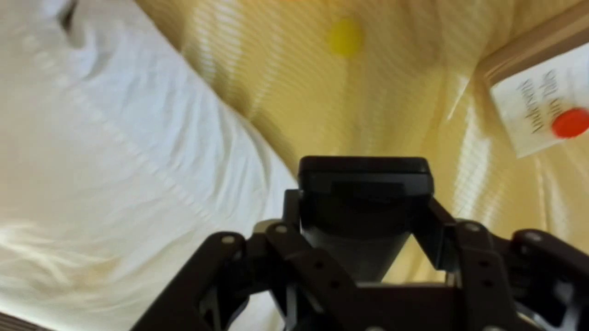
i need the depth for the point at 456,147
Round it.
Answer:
15in
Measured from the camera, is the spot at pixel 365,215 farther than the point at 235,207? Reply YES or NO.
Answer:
NO
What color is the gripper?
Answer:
The gripper is black.
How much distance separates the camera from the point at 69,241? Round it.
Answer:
11in
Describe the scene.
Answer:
A black gripper reaches in from the bottom over yellow striped fabric, with a dark boxy shape at its center. A soft white pillow fills the left side. At the right edge is a brown item with a white printed label and a red dot.
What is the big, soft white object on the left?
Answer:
Pillow
